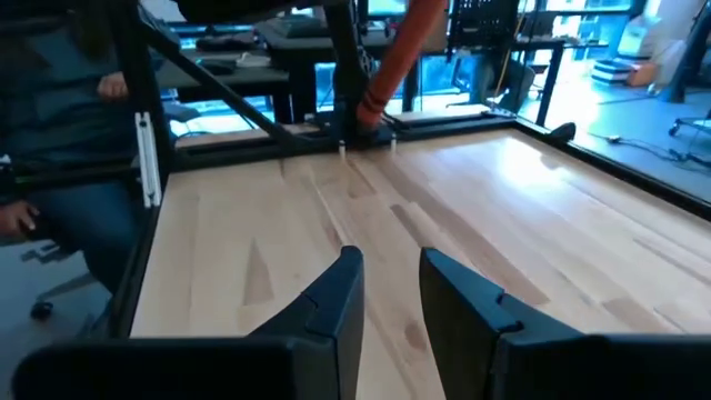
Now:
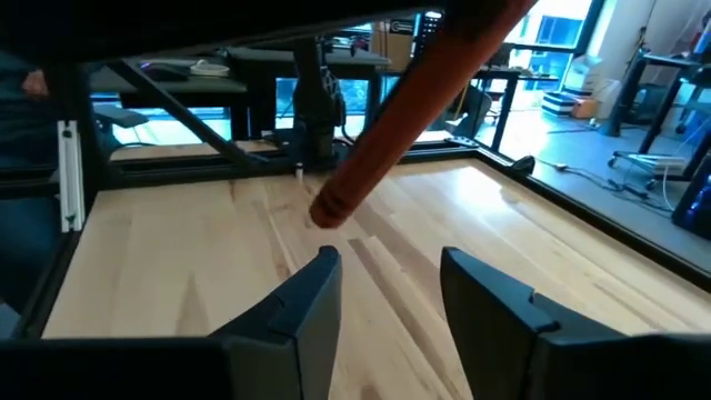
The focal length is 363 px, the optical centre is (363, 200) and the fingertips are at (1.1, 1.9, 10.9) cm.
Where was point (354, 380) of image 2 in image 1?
[400, 318]
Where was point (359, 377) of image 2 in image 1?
[404, 316]
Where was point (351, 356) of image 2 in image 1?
[395, 300]
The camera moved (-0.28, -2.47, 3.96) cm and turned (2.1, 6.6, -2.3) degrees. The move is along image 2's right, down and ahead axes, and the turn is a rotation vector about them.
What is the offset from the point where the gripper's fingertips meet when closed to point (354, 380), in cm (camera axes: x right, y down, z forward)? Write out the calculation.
Same point in image 1: (400, 318)
Lens distortion: small
With the camera's turn undone = (400, 318) rotated by (-2.1, -6.6, 2.3) degrees = (353, 333)
Shift in y = 333 − 380 = -47 px
Pixels from centre = 333 − 200 = 133 px
Depth = (focal length × move down − pixels from centre × move ahead) / shift = (363 × (-2.47) − 133 × 3.96) / (-47) = (-896.61 − 526.68) / (-47) = -1423.29 / (-47) = 30.3 cm
Right of the camera = (x − centre x) × depth / focal length = (354 − 363) × 30.3 / 363 = -0.8 cm
Down from the camera = (y − centre y) × depth / focal length = (380 − 200) × 30.3 / 363 = 15.0 cm
From the fingertips = (right, down, depth) − fingertips = (-0.8, 15.0, 30.3) − (1.1, 1.9, 10.9) = (-1.9, 13.1, 19.4) cm
Between the fingers? no
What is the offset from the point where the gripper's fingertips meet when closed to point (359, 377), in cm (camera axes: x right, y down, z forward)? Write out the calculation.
Same point in image 1: (404, 316)
Lens distortion: small
With the camera's turn undone = (404, 316) rotated by (-2.1, -6.6, 2.3) degrees = (357, 331)
Shift in y = 331 − 377 = -46 px
Pixels from centre = 331 − 200 = 131 px
Depth = (focal length × move down − pixels from centre × move ahead) / shift = (363 × (-2.47) − 131 × 3.96) / (-46) = (-896.61 − 518.76) / (-46) = -1415.37 / (-46) = 30.8 cm
Right of the camera = (x − centre x) × depth / focal length = (359 − 363) × 30.8 / 363 = -0.3 cm
Down from the camera = (y − centre y) × depth / focal length = (377 − 200) × 30.8 / 363 = 15.0 cm
From the fingertips = (right, down, depth) − fingertips = (-0.3, 15.0, 30.8) − (1.1, 1.9, 10.9) = (-1.4, 13.1, 19.9) cm
Between the fingers? no
